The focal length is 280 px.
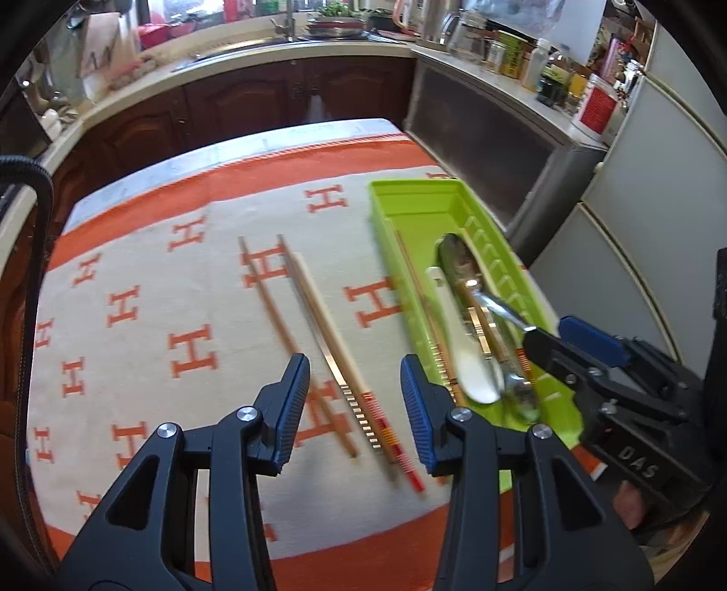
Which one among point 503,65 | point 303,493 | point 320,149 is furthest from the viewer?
point 503,65

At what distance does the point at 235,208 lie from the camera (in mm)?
307

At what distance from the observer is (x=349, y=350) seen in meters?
0.223

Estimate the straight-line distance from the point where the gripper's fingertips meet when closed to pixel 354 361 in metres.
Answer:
0.091

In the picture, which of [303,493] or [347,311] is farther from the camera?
[347,311]

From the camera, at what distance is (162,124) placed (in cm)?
57.3

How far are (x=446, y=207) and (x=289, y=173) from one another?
0.211 metres

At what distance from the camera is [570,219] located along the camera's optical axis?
0.458 m

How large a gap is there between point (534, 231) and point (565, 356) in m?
0.602

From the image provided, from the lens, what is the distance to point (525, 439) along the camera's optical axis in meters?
0.062

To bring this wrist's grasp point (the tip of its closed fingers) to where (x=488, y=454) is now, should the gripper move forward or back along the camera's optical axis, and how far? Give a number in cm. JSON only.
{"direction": "back", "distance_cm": 7.4}

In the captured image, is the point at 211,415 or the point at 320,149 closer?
the point at 211,415

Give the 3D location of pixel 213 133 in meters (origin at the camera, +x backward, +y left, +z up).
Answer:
(-0.689, 0.442, 0.469)

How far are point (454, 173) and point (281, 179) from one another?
1.956 feet

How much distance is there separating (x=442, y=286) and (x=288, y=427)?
17.7 centimetres

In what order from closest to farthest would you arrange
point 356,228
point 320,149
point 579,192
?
point 356,228 < point 320,149 < point 579,192

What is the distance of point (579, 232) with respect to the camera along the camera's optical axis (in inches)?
17.38

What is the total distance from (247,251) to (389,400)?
198 mm

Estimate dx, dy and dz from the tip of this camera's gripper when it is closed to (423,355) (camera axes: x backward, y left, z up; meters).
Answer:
(-0.074, -0.051, -0.019)

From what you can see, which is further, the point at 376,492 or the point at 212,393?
the point at 212,393

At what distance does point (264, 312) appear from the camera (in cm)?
23.6

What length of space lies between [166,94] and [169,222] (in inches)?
23.18

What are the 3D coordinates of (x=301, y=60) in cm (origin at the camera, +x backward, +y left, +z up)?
(-61.3, 16.1, 65.9)

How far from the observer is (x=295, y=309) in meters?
0.241

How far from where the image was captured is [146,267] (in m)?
0.253

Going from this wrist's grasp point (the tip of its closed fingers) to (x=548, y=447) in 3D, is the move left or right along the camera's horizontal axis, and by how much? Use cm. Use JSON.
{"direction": "right", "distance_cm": 5.3}

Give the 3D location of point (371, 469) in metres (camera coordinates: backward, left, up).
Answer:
(-0.171, -0.011, -0.134)
